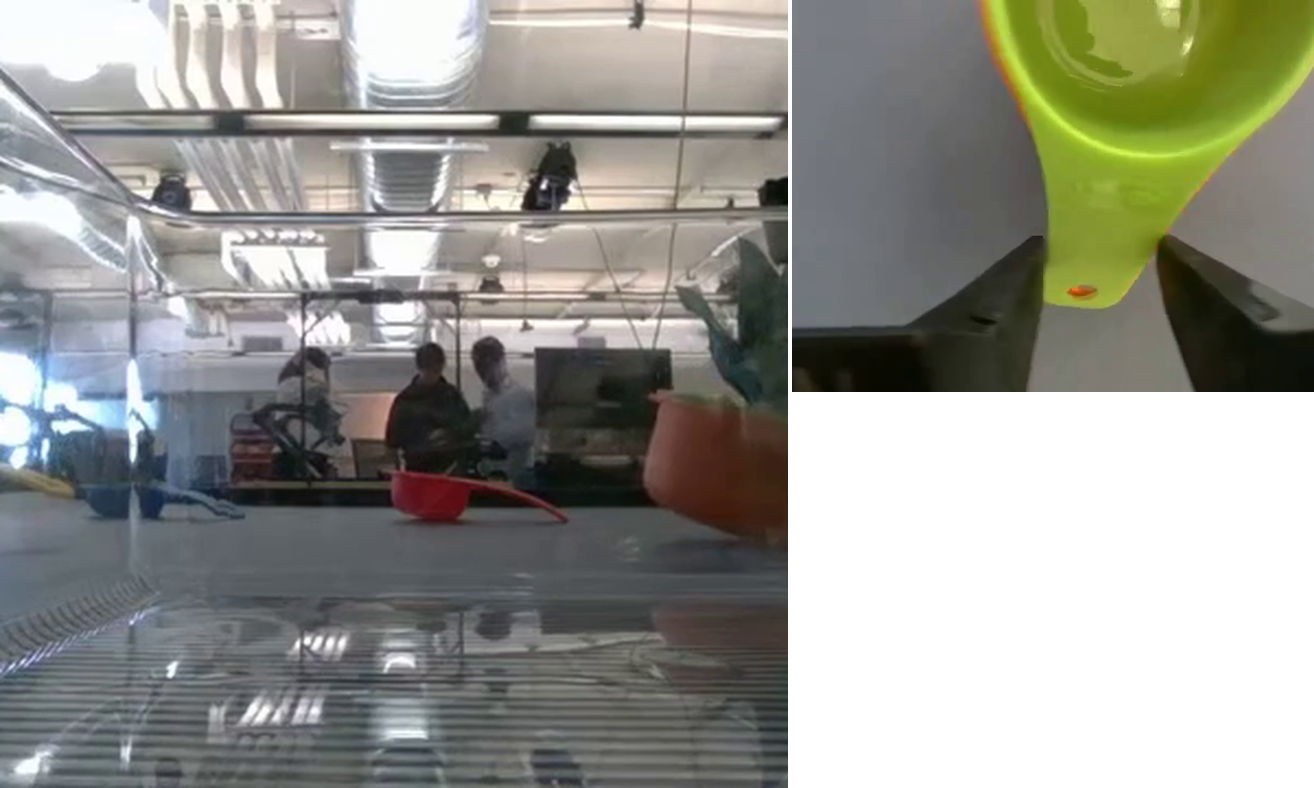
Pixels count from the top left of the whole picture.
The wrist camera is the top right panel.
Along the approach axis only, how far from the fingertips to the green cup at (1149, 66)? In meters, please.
Roughly 0.012 m ahead of the tips.
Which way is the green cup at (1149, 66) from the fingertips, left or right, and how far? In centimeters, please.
Roughly 1.0 cm to the right for the green cup at (1149, 66).
